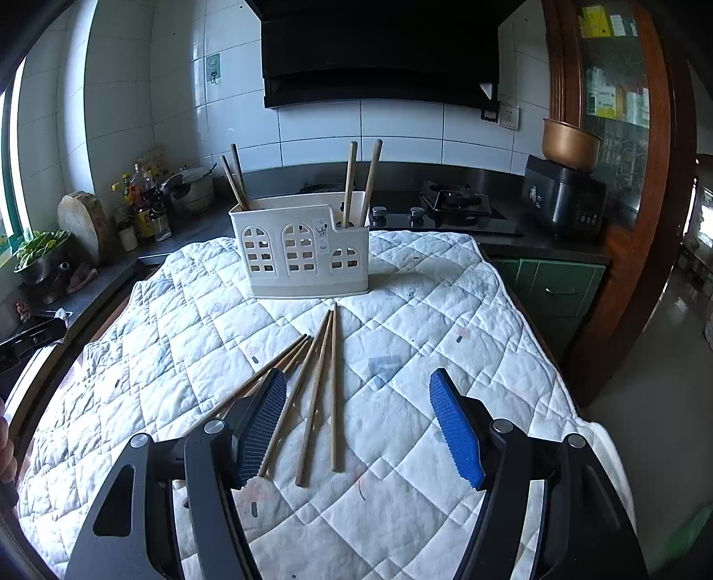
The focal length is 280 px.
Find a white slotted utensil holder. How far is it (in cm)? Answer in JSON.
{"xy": [295, 252], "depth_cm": 37.1}
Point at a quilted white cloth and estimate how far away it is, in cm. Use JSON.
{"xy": [191, 333], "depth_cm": 35.1}
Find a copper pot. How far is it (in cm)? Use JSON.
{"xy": [558, 147], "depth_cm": 58.5}
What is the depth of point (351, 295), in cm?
41.7
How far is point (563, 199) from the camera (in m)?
0.610
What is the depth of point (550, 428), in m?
0.209
